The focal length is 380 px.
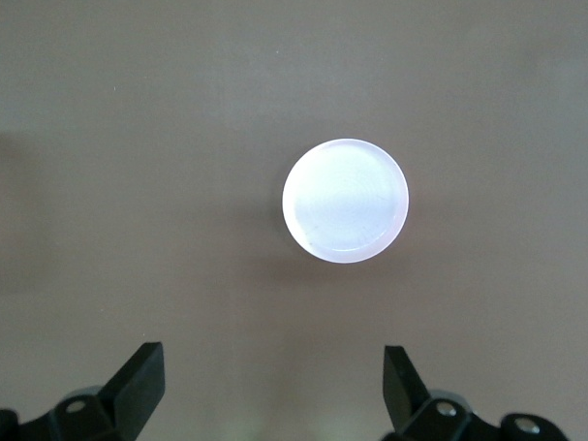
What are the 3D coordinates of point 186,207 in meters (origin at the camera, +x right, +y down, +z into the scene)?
(-0.164, -0.019, 0.576)

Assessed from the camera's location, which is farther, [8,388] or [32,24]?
[8,388]

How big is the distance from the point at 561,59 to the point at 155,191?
61.8 centimetres

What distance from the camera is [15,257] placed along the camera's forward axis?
60.1 cm

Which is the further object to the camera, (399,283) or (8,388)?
(8,388)

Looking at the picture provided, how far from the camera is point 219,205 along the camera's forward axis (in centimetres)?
57.4

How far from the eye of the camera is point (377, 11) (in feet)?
1.673

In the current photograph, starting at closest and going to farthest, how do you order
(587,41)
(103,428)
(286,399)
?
(103,428), (587,41), (286,399)

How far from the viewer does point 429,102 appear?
53.3 centimetres

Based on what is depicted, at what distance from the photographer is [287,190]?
55.2 cm

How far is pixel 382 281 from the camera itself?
591mm

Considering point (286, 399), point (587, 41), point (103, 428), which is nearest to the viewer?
point (103, 428)

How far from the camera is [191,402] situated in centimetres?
64.6

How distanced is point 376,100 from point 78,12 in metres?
0.436

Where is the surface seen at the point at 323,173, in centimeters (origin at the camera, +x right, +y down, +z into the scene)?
(4.3, -7.0, 55.3)

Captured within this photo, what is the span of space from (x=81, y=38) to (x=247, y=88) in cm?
24.4

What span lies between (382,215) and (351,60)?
0.228 meters

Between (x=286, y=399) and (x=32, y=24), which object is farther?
(x=286, y=399)

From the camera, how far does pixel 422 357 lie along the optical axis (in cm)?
61.6

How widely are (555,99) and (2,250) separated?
87.1cm

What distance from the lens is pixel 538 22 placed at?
1.658 ft

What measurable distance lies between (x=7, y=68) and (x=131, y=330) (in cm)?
43.2

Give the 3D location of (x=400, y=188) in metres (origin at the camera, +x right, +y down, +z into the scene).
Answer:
(0.156, -0.047, 0.547)
